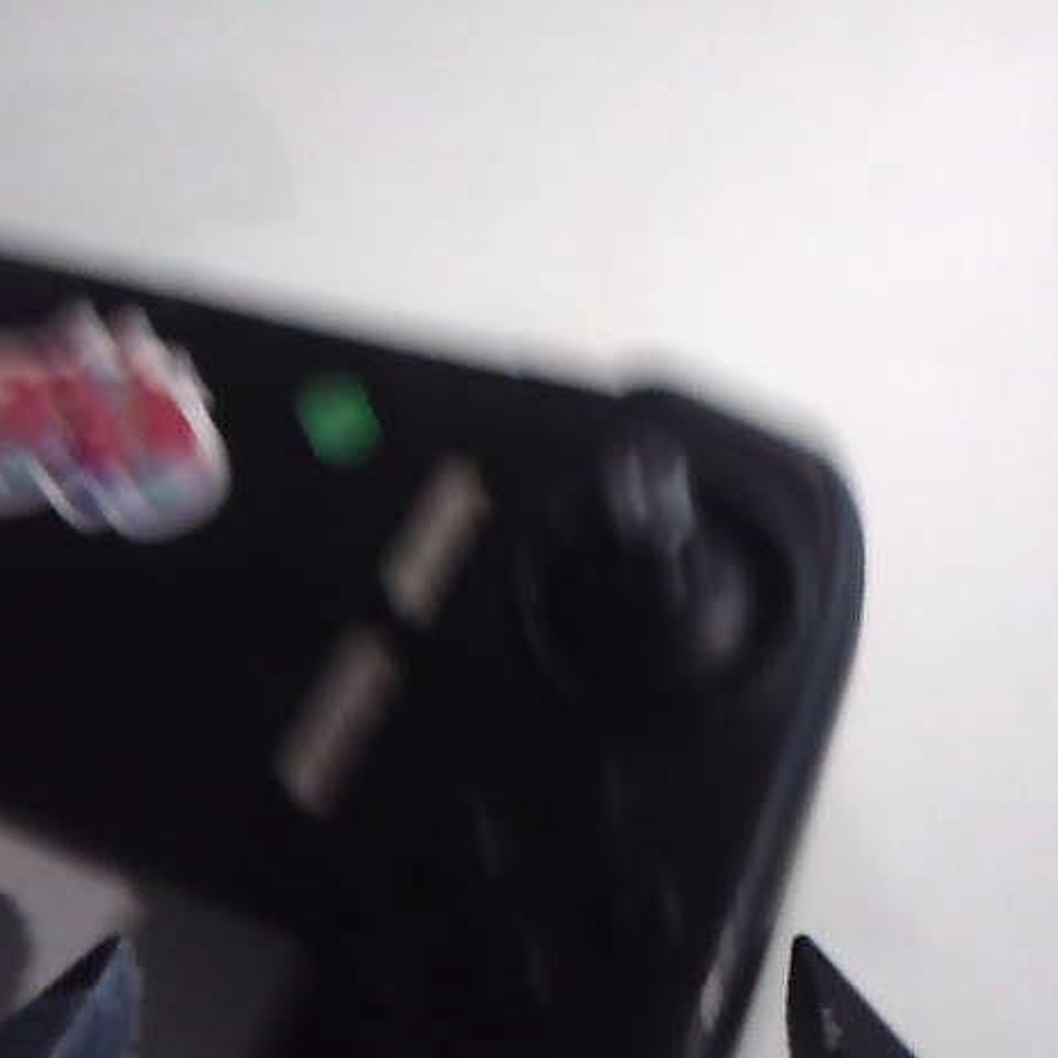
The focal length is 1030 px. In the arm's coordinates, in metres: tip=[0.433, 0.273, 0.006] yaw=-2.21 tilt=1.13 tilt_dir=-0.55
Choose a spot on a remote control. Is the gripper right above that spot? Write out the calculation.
Remote control: pixel (445, 662)
Spot straight below the gripper: (533, 1009)
Gap right in the image: about -0.005 m
Gap up in the image: about 0.031 m
Image right, in the arm's axes = (cos(yaw), sin(yaw)) = (cos(-2.21), sin(-2.21)) = (-0.597, -0.803)
Image up, in the arm's axes = (-sin(yaw), cos(yaw)) = (0.803, -0.597)
Move = gap right * image right + gap up * image up = -0.005 * (-0.597, -0.803) + 0.031 * (0.803, -0.597) = (0.028, -0.014) m
New position = tip + move = (0.433, 0.273) + (0.028, -0.014) = (0.461, 0.259) m
Distance to move = sqrt(0.028^2 + (-0.014)^2) = 0.031 m
Lined up (within 0.02 m)? 0.031 >= 0.02, so no
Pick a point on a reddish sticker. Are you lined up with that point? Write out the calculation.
Reddish sticker: pixel (76, 416)
Spot straight below the gripper: (533, 1009)
Gap right in the image: about -0.061 m
Gap up in the image: about 0.073 m
Image right, in the arm's axes = (cos(yaw), sin(yaw)) = (cos(-2.21), sin(-2.21)) = (-0.597, -0.803)
Image up, in the arm's axes = (-sin(yaw), cos(yaw)) = (0.803, -0.597)
Move = gap right * image right + gap up * image up = -0.061 * (-0.597, -0.803) + 0.073 * (0.803, -0.597) = (0.095, 0.005) m
New position = tip + move = (0.433, 0.273) + (0.095, 0.005) = (0.528, 0.278) m
Distance to move = sqrt(0.095^2 + 0.005^2) = 0.095 m
Lined up (within 0.02 m)? 0.095 >= 0.02, so no
